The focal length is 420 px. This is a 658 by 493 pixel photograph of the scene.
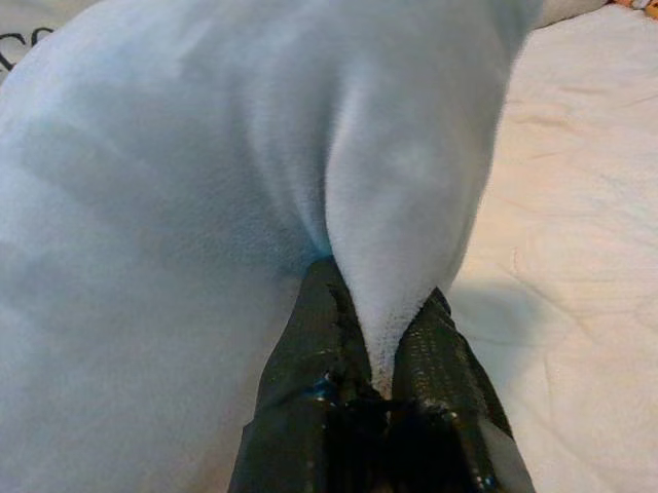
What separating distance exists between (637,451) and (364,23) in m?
0.278

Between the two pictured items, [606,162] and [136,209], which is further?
[606,162]

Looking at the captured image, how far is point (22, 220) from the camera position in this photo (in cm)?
9.0

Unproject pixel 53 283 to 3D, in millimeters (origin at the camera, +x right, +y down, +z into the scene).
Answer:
(-57, 8, 87)

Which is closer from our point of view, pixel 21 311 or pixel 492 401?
pixel 492 401

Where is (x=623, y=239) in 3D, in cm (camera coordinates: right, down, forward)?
(26.3, -0.4, 37.1)

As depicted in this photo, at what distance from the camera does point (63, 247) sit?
89mm

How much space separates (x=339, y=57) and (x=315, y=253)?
0.138 feet

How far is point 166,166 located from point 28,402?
0.053 meters

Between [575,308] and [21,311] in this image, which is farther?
[575,308]

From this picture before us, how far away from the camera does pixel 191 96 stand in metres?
0.091

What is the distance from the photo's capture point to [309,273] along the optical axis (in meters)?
0.082

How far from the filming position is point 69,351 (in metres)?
0.084

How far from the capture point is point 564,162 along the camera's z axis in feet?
1.634

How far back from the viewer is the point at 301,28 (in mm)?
88

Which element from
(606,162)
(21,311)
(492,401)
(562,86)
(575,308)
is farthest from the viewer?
(562,86)

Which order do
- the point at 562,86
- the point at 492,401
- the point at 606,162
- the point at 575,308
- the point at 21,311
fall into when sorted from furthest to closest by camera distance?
the point at 562,86, the point at 606,162, the point at 575,308, the point at 21,311, the point at 492,401

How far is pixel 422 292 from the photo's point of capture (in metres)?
0.072

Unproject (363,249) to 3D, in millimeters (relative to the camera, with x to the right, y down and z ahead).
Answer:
(6, 1, 76)

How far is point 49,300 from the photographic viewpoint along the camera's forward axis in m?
0.086

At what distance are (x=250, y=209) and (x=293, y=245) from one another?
1.3cm

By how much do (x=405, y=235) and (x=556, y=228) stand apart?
0.391 metres

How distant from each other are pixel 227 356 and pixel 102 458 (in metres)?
0.029
